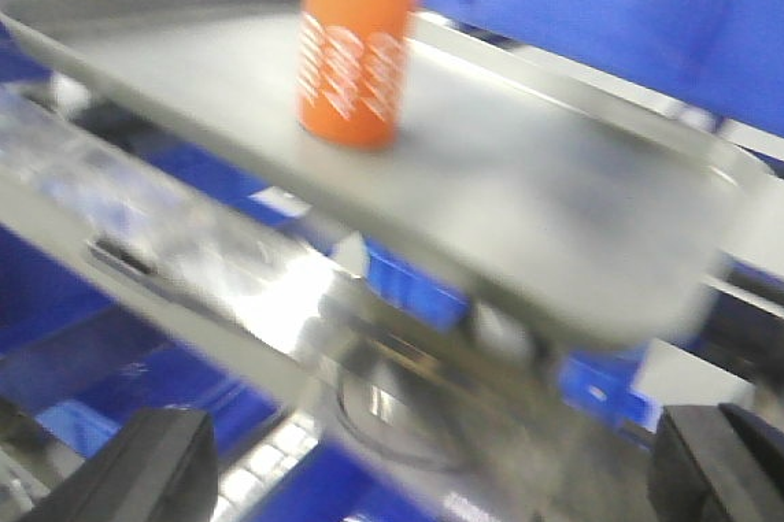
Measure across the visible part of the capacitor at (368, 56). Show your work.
True span ≈ 4.5 cm
Endpoints: (301, 52), (405, 59)
Span in the image = √((405 - 301)² + (59 - 52)²) = 104 px
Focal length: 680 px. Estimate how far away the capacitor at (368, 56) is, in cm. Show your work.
Depth = focal length × true span / span in the image = 680 × 4.5 / 104 = 29.4 cm
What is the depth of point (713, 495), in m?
0.092
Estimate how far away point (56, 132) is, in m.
0.285
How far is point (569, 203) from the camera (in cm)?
32.8
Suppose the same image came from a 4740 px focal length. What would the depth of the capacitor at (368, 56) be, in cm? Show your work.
Depth = focal length × true span / span in the image = 4740 × 4.5 / 104 = 205.1 cm
